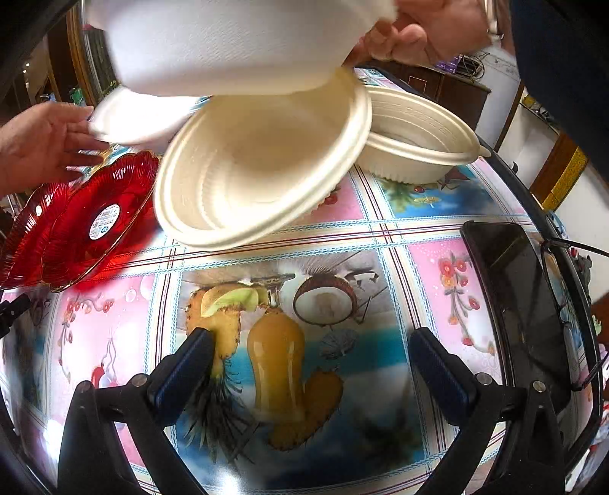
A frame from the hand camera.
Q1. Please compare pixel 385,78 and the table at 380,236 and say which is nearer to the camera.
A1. Going with the table at 380,236.

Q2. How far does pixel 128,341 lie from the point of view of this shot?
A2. 10.7 centimetres.

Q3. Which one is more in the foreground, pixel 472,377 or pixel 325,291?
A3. That would be pixel 472,377.

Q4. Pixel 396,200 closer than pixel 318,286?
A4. no

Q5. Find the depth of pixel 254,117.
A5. Somewhere near 16.9 centimetres.

